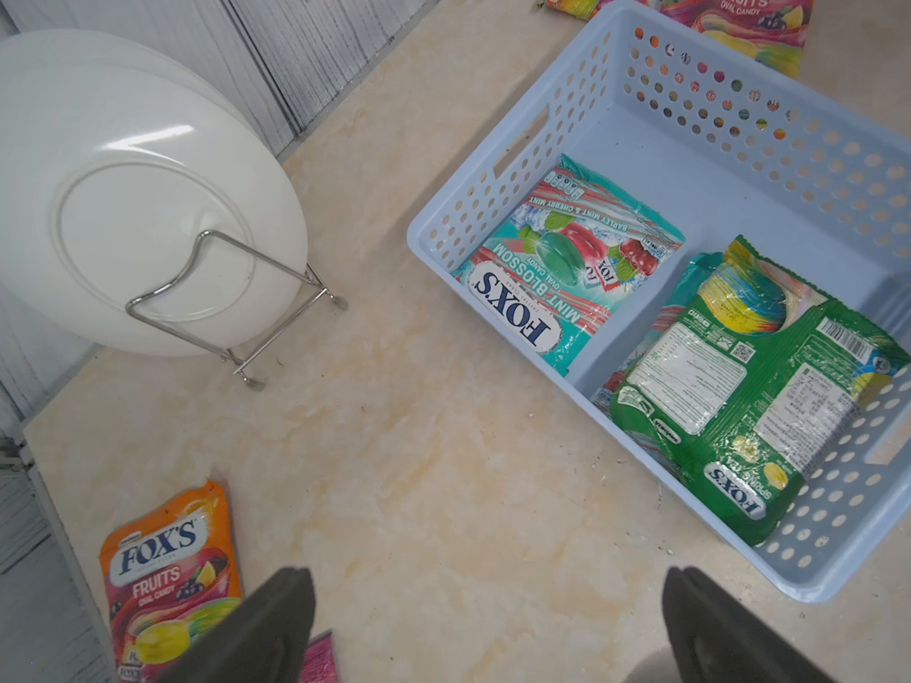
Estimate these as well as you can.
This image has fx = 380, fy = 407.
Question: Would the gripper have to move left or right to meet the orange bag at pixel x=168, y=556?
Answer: Left

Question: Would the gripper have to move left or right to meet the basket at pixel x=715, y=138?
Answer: Right

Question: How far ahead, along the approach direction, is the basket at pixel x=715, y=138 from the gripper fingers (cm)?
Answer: 29.9 cm

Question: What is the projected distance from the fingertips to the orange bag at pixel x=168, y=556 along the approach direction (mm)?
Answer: 166 mm

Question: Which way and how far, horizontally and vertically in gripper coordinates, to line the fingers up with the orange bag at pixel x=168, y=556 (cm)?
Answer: Left 27.2 cm; down 20.8 cm

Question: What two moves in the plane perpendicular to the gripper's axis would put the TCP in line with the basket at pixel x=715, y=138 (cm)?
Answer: Right 19.9 cm; up 10.0 cm

